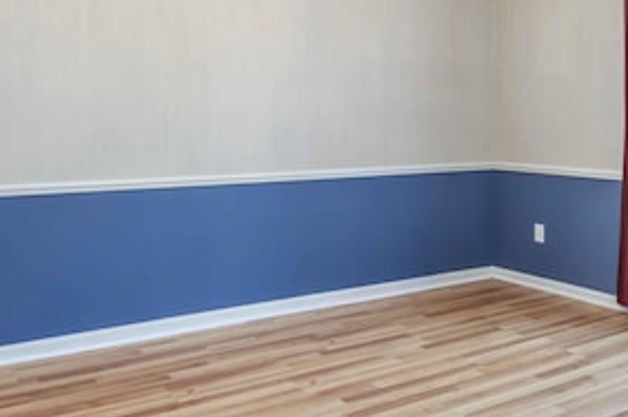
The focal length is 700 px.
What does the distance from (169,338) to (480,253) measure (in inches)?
96.4

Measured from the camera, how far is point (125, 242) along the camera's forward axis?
412 cm

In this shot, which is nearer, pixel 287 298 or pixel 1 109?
pixel 1 109

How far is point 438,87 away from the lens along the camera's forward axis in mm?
5091

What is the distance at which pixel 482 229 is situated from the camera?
542 cm

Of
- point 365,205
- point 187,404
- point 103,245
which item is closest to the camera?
point 187,404

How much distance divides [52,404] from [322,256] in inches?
74.5

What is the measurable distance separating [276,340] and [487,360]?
3.88ft

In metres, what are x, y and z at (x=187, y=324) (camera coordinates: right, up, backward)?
(-0.71, -0.65, -4.34)

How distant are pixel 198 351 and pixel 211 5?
197cm

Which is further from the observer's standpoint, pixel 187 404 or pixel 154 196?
pixel 154 196

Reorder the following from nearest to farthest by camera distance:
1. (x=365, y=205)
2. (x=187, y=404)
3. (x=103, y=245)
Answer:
(x=187, y=404)
(x=103, y=245)
(x=365, y=205)

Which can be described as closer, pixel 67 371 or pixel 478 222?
pixel 67 371

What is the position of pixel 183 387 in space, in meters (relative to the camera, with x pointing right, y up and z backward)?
(-0.59, -0.81, -3.51)

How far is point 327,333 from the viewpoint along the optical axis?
421 cm

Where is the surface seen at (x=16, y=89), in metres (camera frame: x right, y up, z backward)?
(-1.50, 0.62, -3.75)

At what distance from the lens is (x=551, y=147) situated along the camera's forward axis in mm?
4900

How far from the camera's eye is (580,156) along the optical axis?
4.67 metres

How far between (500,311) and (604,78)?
1.69 meters

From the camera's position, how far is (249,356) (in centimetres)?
389

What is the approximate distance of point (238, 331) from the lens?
4.31m

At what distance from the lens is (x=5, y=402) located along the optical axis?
134 inches

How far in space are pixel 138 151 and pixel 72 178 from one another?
37 cm
